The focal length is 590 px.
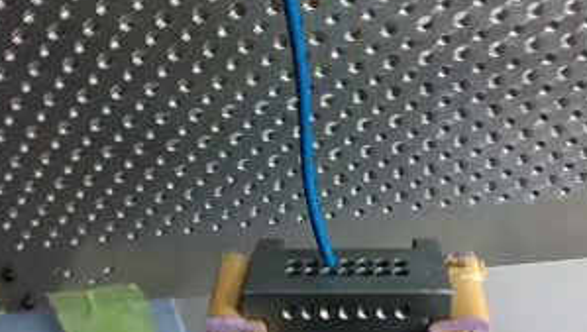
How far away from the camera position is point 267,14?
1.065ft

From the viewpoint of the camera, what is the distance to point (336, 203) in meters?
0.40

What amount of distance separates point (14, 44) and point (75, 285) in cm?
19.1

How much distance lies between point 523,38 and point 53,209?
0.32 metres

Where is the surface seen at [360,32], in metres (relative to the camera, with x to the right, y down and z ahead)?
(0.037, -0.075, 0.332)

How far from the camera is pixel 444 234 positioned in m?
0.41

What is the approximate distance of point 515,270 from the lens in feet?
1.44

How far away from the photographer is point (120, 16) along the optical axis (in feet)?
1.08

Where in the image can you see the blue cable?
[305,105]

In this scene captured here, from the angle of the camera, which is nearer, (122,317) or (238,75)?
(238,75)

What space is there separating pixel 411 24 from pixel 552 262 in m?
0.23

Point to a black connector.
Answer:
(346, 277)

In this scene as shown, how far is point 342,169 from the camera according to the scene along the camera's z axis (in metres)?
0.38

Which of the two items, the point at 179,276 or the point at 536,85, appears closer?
the point at 536,85

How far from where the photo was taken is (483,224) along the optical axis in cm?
40.9

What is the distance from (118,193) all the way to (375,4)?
20.7 centimetres

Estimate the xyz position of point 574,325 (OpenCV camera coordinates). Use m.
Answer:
(0.236, 0.134, 0.477)

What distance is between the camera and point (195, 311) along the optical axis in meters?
0.49
